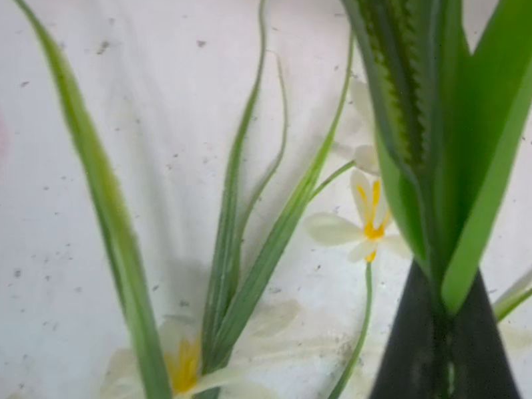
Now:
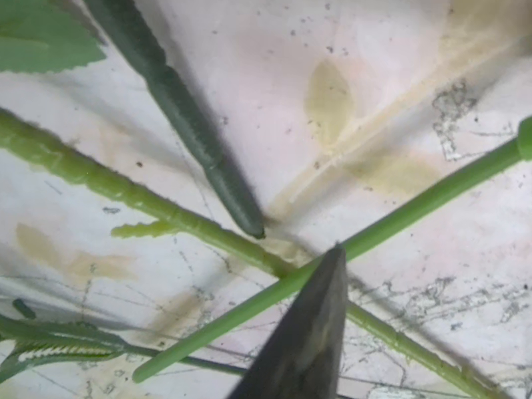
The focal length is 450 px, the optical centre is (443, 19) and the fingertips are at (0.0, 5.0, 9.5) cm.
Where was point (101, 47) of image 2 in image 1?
out of view
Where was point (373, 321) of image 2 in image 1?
out of view
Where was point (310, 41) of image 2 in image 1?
[7, 378]
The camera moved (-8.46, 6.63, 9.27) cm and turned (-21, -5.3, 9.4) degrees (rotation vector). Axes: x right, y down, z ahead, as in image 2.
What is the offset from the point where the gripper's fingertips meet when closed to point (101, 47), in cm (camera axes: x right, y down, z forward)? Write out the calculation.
Same point in image 1: out of view, so can't triangulate
Depth by eye: about 10.9 cm
Right of the camera = (x - centre x) * depth / focal length = (101 - 443) * 10.9 / 450 = -8.3 cm
Down from the camera = (y - centre y) * depth / focal length = (47 - 19) * 10.9 / 450 = 0.7 cm
From the fingertips = (right, down, depth) - fingertips = (-8.3, 0.7, 10.9) - (0.0, 5.0, 9.5) = (-8.3, -4.3, 1.4) cm
Would the fingertips close on that exact spot? no
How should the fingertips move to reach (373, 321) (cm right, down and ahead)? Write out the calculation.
Same point in image 1: out of view, so can't triangulate
Depth by eye: about 14.3 cm
Right of the camera: about -2.2 cm
Down from the camera: about 9.0 cm
From the fingertips = (right, down, depth) - fingertips = (-2.2, 9.0, 14.3) - (0.0, 5.0, 9.5) = (-2.2, 4.0, 4.8) cm
Would the fingertips close on that exact spot? no
